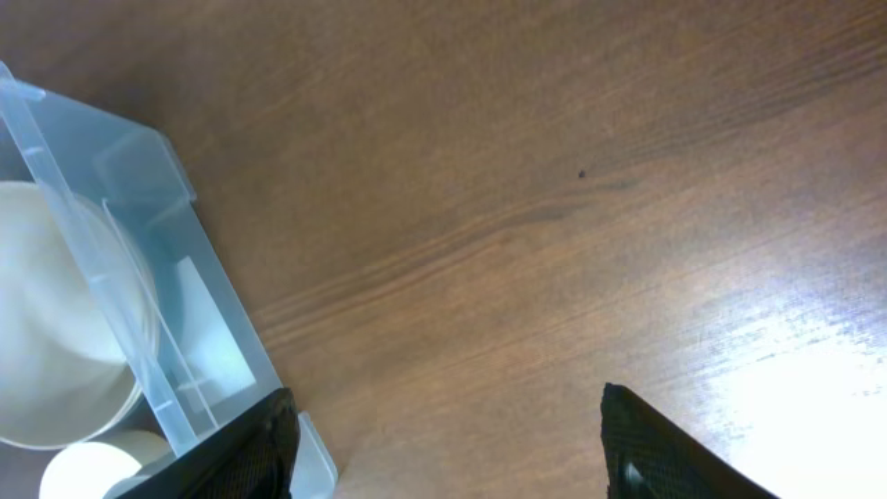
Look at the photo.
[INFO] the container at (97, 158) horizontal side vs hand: left
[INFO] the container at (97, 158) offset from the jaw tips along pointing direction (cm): 22.4
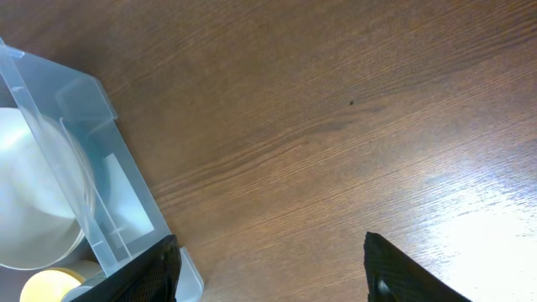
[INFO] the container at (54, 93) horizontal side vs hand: left
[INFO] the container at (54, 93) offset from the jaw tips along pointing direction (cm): 21.8
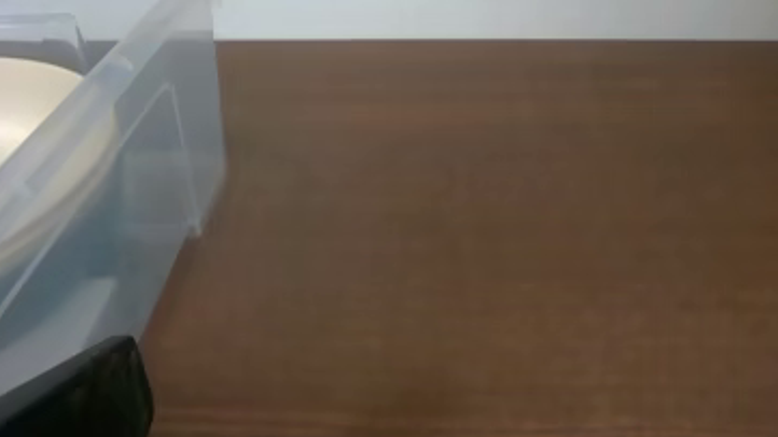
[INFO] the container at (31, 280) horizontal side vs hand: left
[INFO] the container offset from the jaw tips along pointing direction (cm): 11.0
